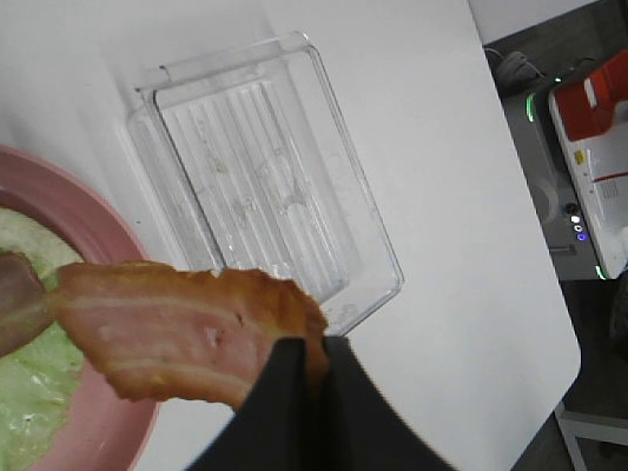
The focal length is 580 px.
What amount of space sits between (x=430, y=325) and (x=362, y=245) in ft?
0.35

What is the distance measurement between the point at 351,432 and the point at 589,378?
89.15 inches

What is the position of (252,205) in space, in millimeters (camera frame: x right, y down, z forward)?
(-42, -21, 401)

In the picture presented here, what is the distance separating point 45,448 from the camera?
0.28 meters

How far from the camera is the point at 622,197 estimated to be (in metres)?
1.60

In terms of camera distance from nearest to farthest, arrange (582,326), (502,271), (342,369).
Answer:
1. (342,369)
2. (502,271)
3. (582,326)

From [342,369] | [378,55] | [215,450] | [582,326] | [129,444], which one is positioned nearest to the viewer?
[215,450]

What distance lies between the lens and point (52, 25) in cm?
32.8

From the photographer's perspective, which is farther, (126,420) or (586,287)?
(586,287)

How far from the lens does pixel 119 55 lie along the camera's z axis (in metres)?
0.35

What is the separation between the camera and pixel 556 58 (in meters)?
1.98

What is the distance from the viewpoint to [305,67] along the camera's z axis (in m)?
0.41

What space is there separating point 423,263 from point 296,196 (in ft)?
0.49

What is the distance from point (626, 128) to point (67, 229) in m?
1.55

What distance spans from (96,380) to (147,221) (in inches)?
3.77

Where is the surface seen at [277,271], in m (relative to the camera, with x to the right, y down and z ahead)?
(-0.026, 0.025, 0.410)

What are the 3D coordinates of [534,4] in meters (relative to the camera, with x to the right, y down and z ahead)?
(0.214, -0.225, 0.569)

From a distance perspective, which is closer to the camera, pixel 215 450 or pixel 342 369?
pixel 215 450

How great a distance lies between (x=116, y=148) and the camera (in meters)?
0.34

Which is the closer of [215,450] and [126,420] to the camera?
[215,450]

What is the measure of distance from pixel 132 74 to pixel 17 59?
0.06m

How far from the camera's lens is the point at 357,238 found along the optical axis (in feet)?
1.52

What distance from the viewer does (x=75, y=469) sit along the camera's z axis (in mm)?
302
